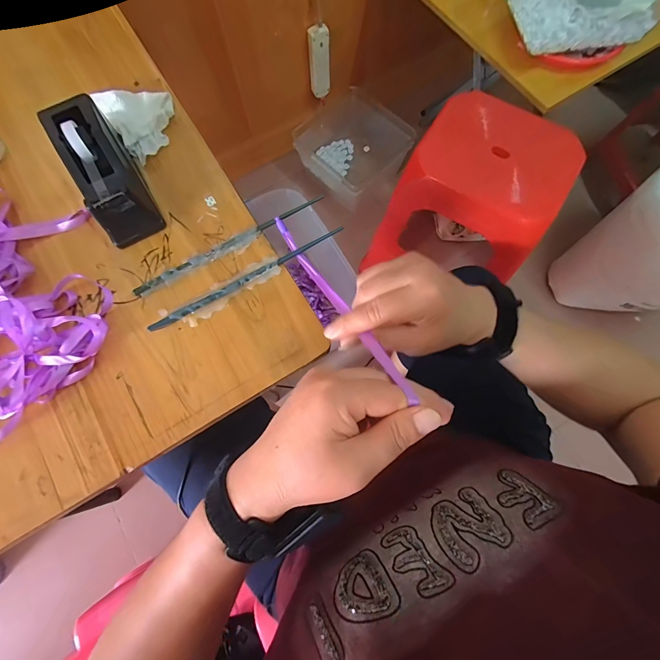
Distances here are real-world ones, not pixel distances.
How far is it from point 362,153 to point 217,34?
1.919ft

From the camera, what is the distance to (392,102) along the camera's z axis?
1303 mm

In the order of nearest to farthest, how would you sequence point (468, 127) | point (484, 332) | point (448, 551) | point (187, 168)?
point (448, 551) → point (484, 332) → point (187, 168) → point (468, 127)

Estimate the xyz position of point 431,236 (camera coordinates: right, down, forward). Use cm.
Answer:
(36.1, -33.0, 122.8)

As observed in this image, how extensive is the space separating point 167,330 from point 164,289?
0.159 feet

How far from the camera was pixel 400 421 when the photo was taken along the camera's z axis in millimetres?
209

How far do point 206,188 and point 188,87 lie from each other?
0.78 meters

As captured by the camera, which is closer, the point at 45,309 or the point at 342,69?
the point at 45,309

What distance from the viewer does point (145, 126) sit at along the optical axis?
1.420 feet

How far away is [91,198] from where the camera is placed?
342mm

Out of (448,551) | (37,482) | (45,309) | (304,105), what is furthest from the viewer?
(304,105)

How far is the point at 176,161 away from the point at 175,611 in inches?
17.86

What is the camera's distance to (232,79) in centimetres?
97.6

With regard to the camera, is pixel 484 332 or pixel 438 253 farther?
pixel 438 253

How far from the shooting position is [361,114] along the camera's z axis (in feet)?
4.13

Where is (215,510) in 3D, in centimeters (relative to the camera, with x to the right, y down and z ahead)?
(-7.4, 11.6, 22.3)

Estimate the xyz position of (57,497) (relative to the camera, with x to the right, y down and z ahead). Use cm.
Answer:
(-25.8, 15.9, 32.9)

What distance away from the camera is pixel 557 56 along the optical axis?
29.72 inches

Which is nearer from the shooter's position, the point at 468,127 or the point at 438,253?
the point at 468,127

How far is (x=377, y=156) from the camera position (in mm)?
1281

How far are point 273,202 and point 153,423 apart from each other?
0.80 meters

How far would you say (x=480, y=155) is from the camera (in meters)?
0.72

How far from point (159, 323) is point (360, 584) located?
0.30 meters
